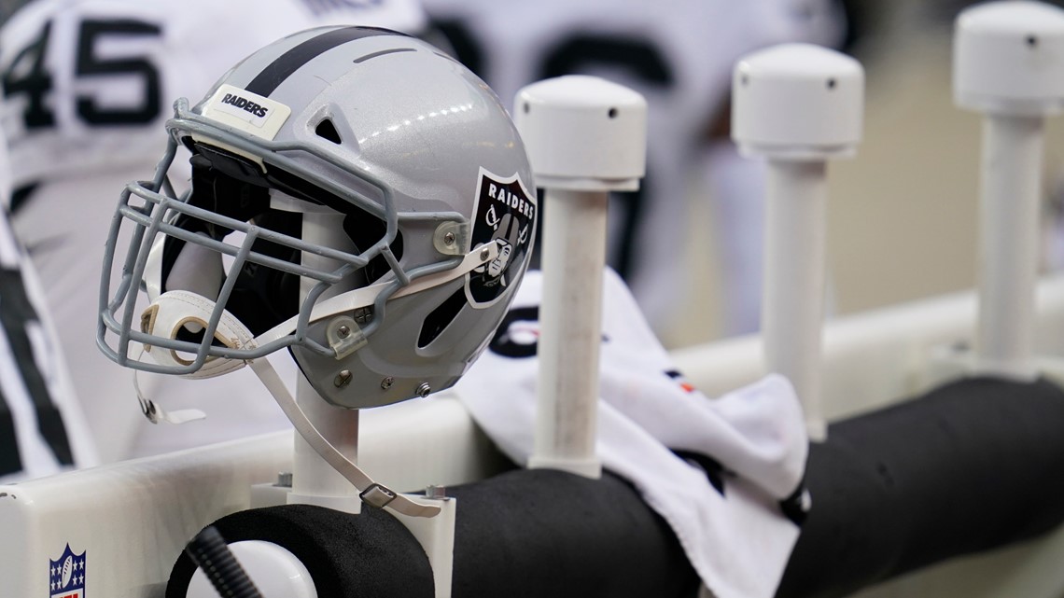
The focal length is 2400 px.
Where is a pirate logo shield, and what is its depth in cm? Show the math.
Position in the image: (503, 229)
Endpoints: (487, 305), (510, 176)
Size in the image = √((510 - 487)² + (305 - 176)²) = 131 px
Actual size ≈ 8.9 cm
Depth = focal length × actual size / size in the image = 2400 × 8.9 / 131 = 163.1 cm
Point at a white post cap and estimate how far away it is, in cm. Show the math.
Position in the image: (583, 133)
Endpoints: (514, 104), (646, 160)
Size in the image = √((646 - 514)² + (160 - 104)²) = 143 px
Actual size ≈ 11.3 cm
Depth = focal length × actual size / size in the image = 2400 × 11.3 / 143 = 189.7 cm
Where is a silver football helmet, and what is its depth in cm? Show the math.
Position in the image: (328, 221)
Endpoints: (101, 308), (523, 148)
Size in the image = √((523 - 101)² + (308 - 148)²) = 451 px
Actual size ≈ 29.8 cm
Depth = focal length × actual size / size in the image = 2400 × 29.8 / 451 = 158.6 cm
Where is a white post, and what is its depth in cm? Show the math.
Position in the image: (575, 248)
Endpoints: (565, 468), (584, 78)
Size in the image = √((584 - 565)² + (468 - 78)²) = 390 px
Actual size ≈ 31.0 cm
Depth = focal length × actual size / size in the image = 2400 × 31.0 / 390 = 190.8 cm
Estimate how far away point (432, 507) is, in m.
1.657
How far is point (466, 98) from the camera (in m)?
1.626
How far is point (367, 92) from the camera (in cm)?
158.1
